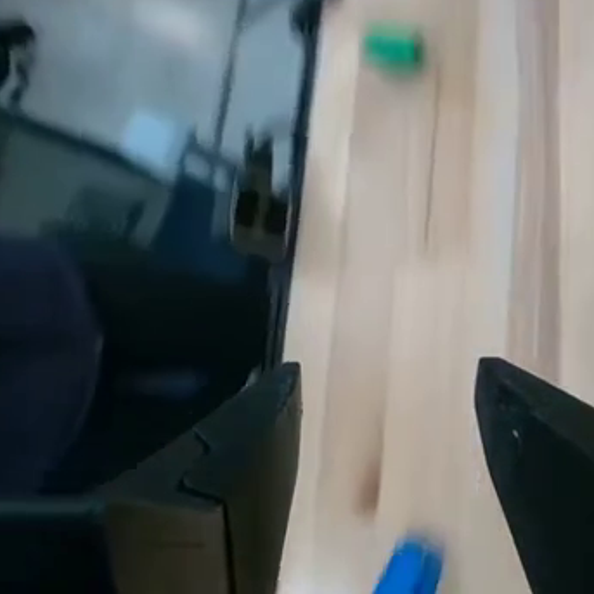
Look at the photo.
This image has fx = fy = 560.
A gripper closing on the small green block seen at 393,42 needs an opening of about 4 centimeters.
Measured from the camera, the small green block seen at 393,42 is 33 centimeters away.
